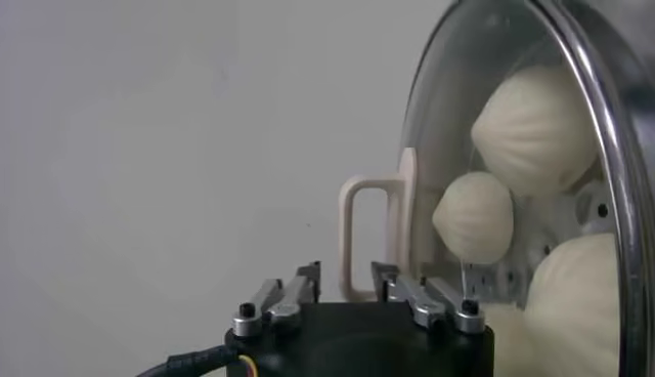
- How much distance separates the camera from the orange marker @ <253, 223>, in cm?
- This photo doesn't show any orange marker.
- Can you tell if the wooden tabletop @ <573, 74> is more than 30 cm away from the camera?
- The camera can't see the wooden tabletop from here.
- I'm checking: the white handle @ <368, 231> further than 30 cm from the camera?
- yep
